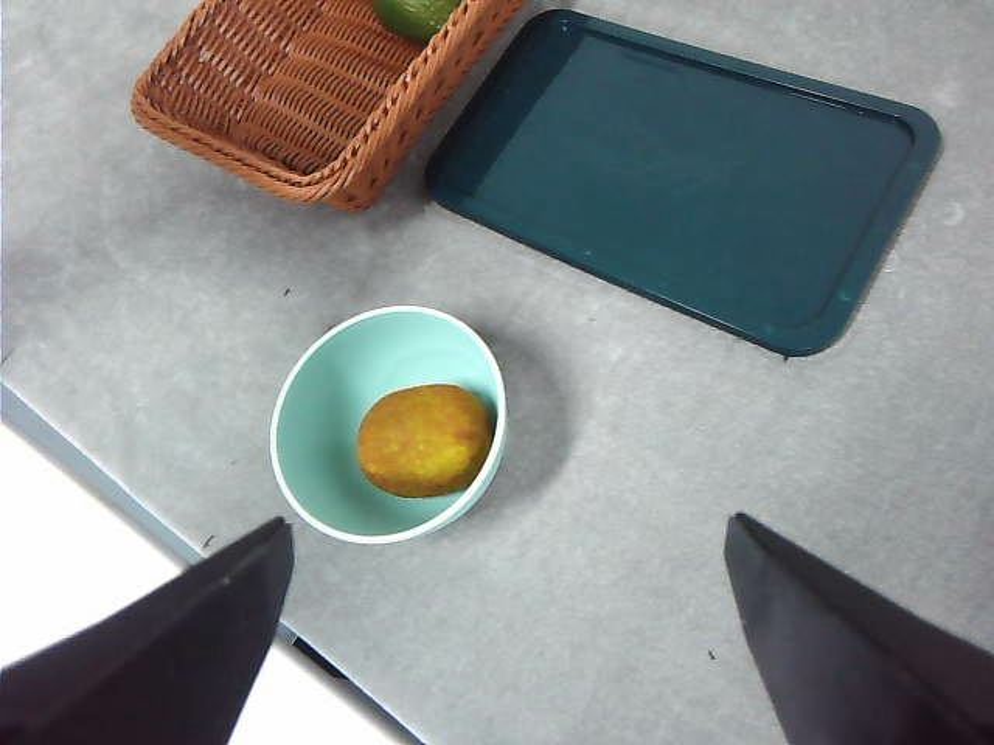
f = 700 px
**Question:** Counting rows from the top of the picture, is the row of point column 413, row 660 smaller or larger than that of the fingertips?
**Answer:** larger

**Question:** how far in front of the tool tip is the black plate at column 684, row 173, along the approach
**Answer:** approximately 0.32 m

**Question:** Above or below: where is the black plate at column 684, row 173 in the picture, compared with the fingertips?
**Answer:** above

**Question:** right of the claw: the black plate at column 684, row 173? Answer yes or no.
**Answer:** yes

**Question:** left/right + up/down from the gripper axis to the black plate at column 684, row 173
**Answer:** right by 0.10 m / up by 0.03 m

